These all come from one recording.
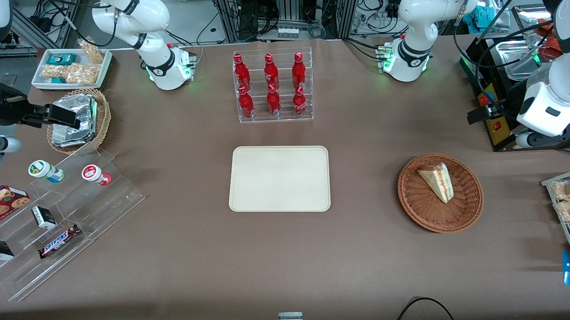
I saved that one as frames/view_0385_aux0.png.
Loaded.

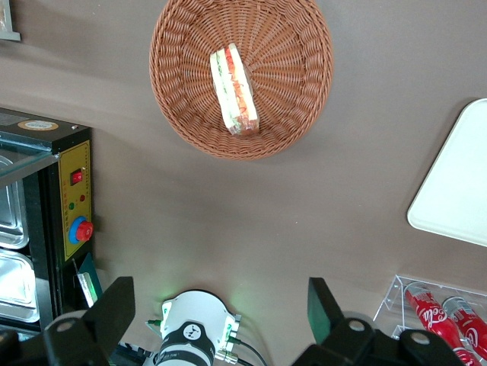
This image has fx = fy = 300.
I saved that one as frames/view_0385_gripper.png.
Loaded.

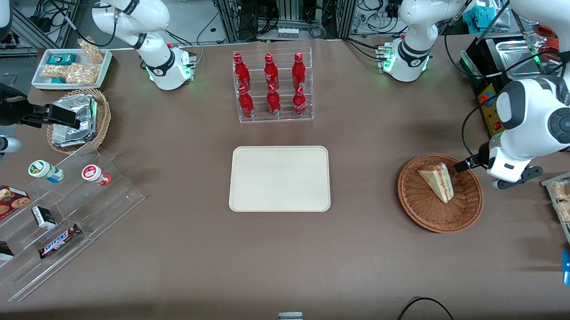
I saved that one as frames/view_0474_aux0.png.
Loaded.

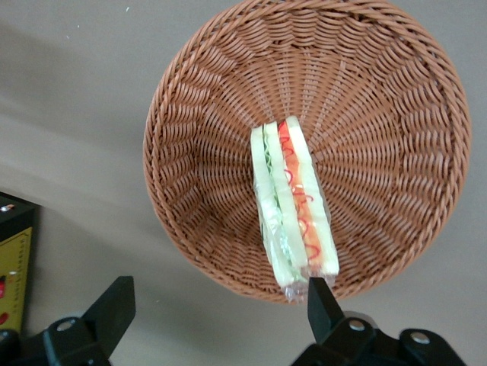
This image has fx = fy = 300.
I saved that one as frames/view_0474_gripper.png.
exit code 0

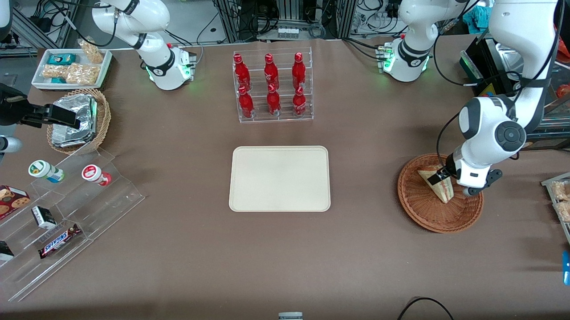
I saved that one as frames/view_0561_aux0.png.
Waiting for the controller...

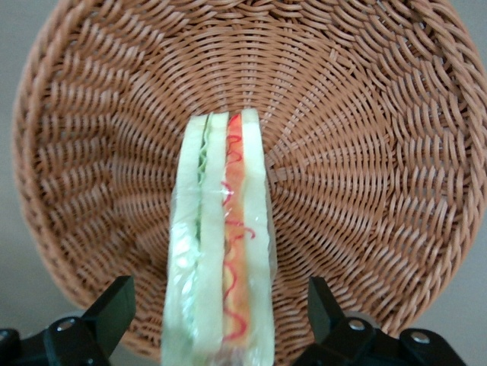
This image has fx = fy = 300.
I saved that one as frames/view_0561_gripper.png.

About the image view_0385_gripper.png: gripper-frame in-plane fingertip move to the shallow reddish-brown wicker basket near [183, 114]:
Left 97 millimetres, then up 119 millimetres
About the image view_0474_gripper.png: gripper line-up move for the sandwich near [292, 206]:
Right 50 millimetres, then up 24 millimetres
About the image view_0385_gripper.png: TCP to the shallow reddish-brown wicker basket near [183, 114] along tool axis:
389 millimetres
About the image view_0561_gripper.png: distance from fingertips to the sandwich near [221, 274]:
29 millimetres
